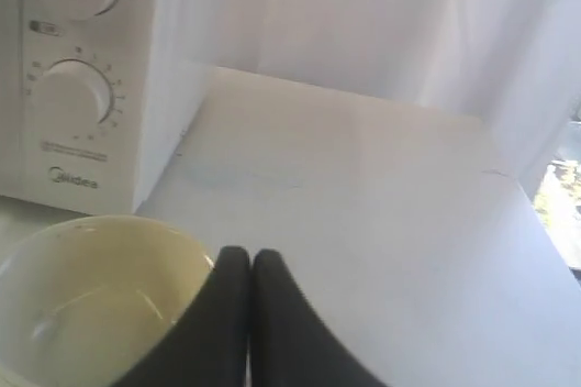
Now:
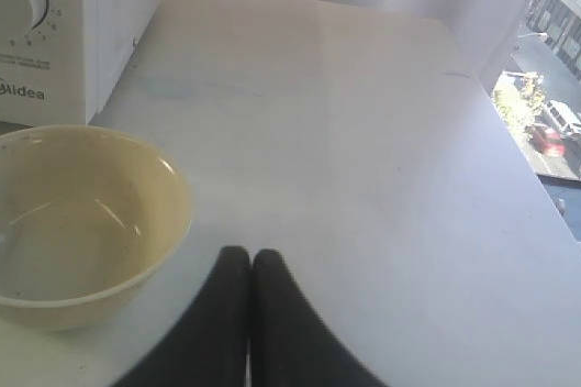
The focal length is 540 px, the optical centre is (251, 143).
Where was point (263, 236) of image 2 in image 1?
hidden
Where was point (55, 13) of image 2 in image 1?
[118, 112]
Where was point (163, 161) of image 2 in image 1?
[203, 253]
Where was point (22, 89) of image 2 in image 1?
[78, 178]
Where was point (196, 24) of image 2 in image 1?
[239, 115]
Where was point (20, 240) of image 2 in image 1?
[64, 327]
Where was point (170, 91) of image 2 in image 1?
[213, 181]
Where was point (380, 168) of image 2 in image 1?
[418, 271]
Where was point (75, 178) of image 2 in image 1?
[120, 268]
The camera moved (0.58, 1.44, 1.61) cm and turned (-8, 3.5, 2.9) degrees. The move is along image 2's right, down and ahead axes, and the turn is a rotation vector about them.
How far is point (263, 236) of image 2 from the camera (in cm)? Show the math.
Match in image 1: hidden, so can't triangulate
Depth ≈ 35.9 cm
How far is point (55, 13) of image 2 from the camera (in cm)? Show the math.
Match in image 1: (118, 112)
Lens distortion: small
Corrected for the turn = (118, 112) rotated by (8, -3.5, -2.9) degrees = (76, 42)
Disparity in y = 42 − 13 = 29 px
Pixels from centre = 42 − 143 = -101 px
Depth = (focal length × move down − pixels from centre × move ahead) / disparity = (540 × 1.44 − (-101) × 1.61) / 29 = (777.6 − (-162.61)) / 29 = 940.21 / 29 = 32.4 cm
